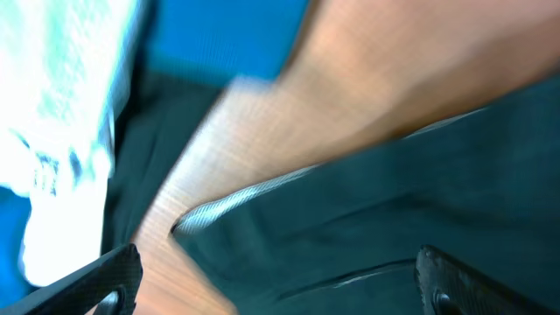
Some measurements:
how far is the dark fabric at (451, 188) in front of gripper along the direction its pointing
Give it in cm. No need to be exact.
7
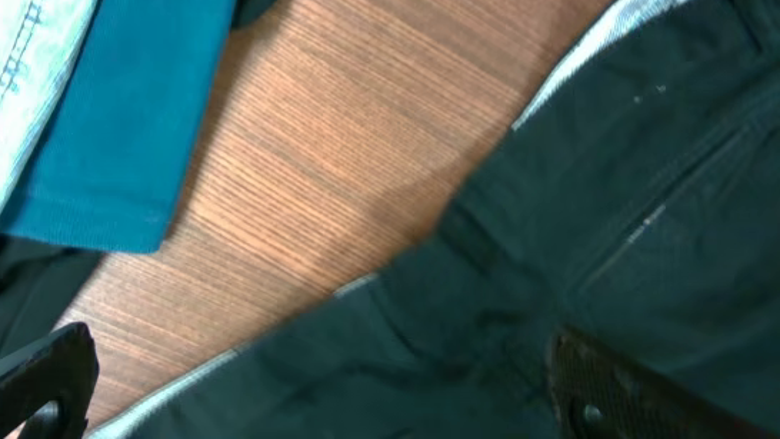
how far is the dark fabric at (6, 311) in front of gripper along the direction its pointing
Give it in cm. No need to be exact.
9
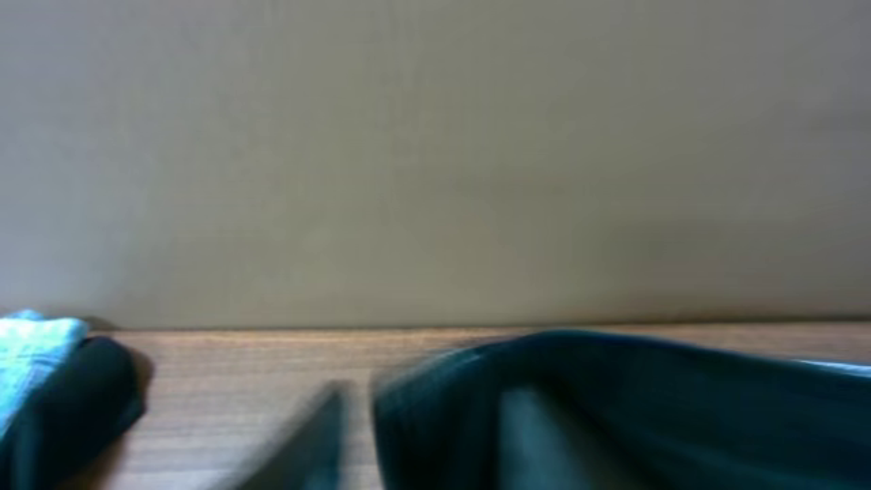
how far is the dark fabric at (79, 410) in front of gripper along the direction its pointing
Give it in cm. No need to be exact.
14
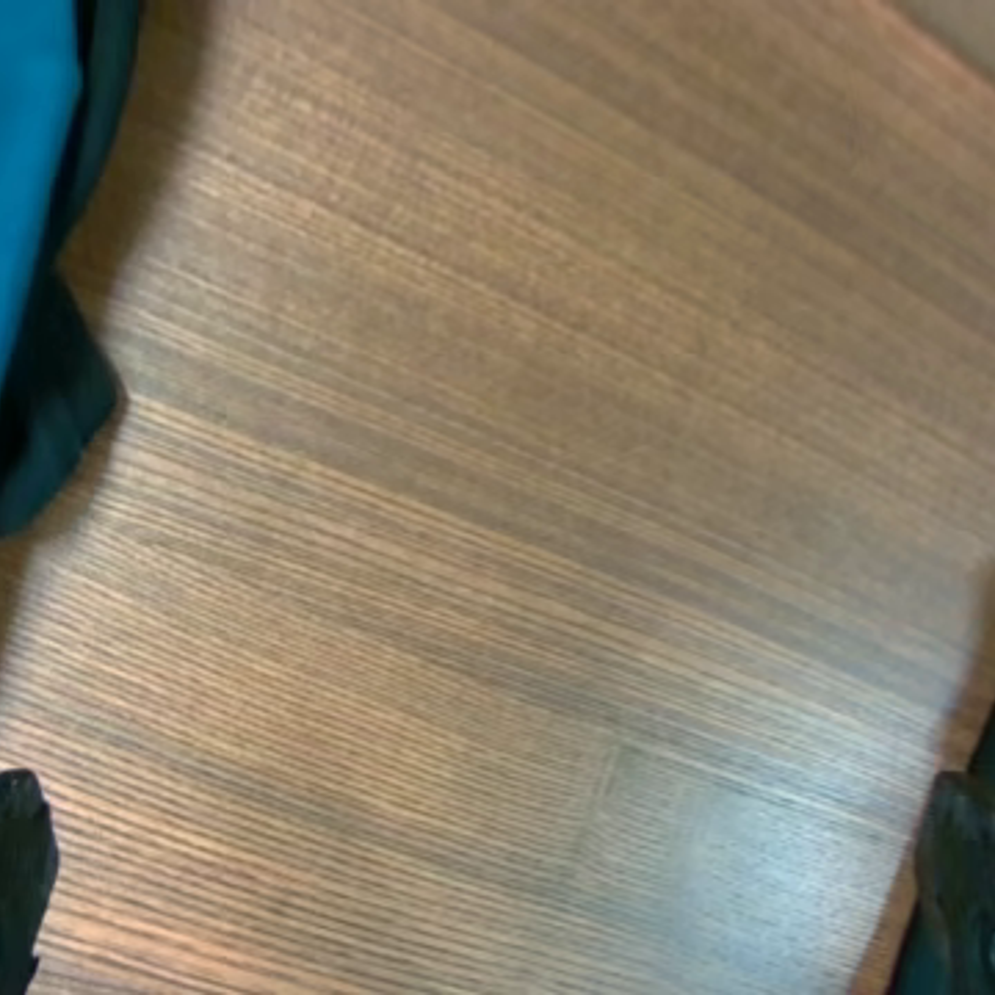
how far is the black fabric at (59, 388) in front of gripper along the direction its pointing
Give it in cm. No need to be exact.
13
